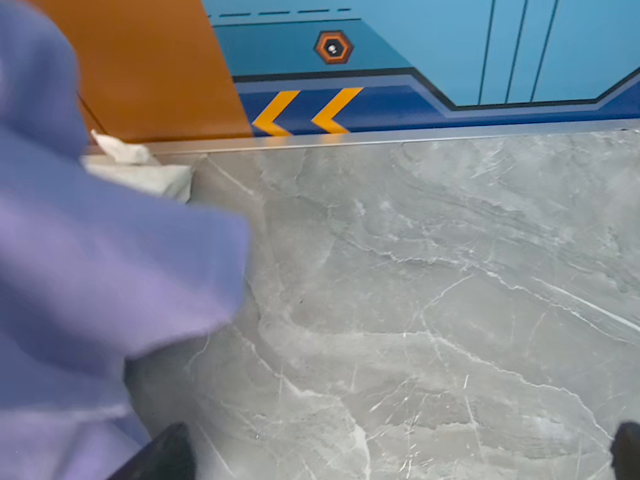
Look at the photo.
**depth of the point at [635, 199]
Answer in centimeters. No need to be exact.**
44 centimeters

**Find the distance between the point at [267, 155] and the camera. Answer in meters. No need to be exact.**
0.58 meters

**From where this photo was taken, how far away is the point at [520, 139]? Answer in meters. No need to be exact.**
0.52 meters

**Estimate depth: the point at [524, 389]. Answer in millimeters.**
372 millimeters

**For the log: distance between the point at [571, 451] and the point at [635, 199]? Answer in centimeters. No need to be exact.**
29 centimeters

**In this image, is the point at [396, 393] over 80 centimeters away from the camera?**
no

